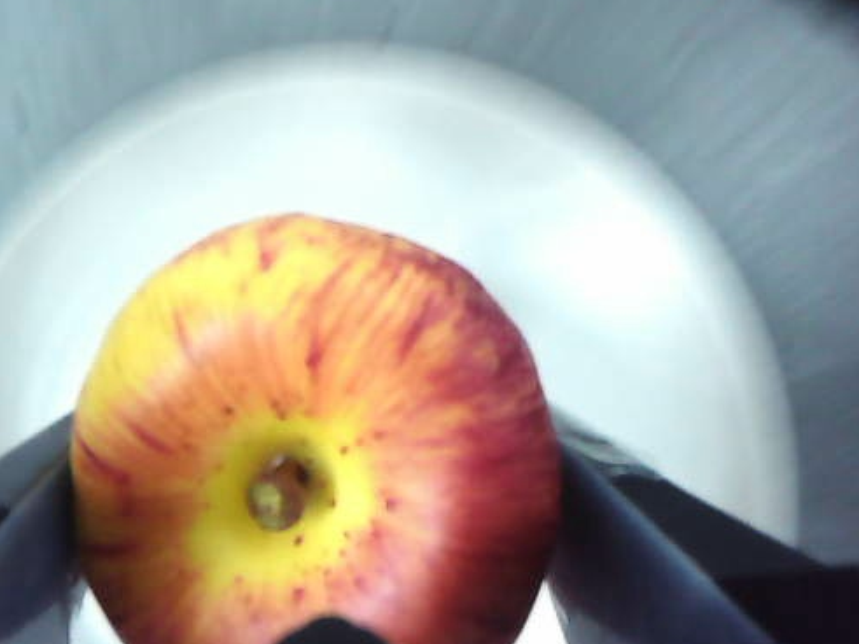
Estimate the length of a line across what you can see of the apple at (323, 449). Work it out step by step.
Real size ≈ 6.4 cm
Opposite edges: (72, 449), (557, 449)
Apparent size = 557 - 72 = 485 px
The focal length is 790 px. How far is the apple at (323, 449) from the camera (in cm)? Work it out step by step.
Depth = focal length × real size / apparent size = 790 × 6.4 / 485 = 10.4 cm
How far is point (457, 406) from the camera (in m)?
0.096
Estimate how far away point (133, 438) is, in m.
0.100
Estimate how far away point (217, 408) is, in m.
0.098
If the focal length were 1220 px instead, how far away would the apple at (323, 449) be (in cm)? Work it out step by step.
Depth = focal length × real size / apparent size = 1220 × 6.4 / 485 = 16.1 cm
